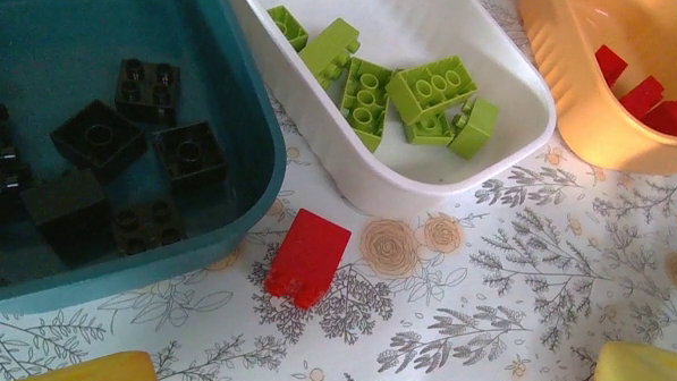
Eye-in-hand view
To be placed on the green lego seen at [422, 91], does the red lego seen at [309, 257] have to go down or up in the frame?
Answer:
up
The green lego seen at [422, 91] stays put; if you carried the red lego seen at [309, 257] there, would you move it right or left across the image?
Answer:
right
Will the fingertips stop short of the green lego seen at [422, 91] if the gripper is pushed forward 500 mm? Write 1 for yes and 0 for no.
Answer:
0
